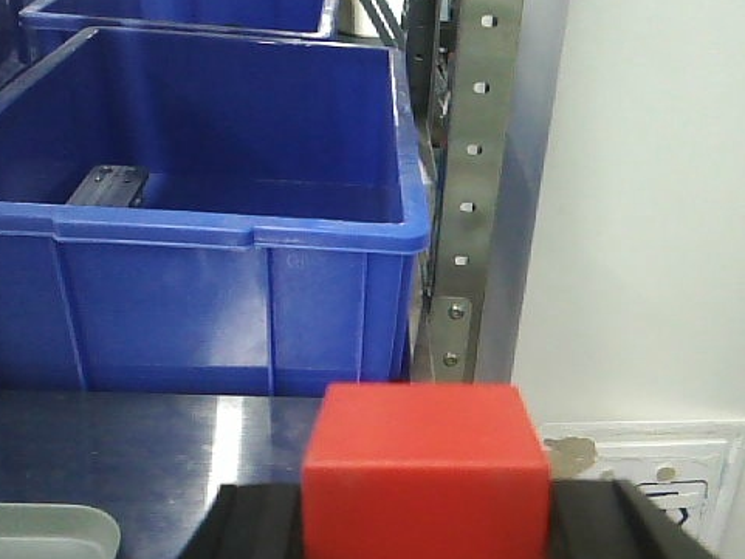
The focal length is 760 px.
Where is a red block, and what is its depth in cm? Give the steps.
Pixel: (428, 476)
Endpoints: (304, 530), (545, 530)
Apparent size = 545 - 304 = 241 px
Actual size ≈ 3.3 cm
Depth = focal length * actual size / apparent size = 760 * 3.3 / 241 = 10.4 cm
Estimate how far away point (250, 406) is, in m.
0.55
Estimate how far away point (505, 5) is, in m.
0.60
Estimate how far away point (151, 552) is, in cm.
41.3
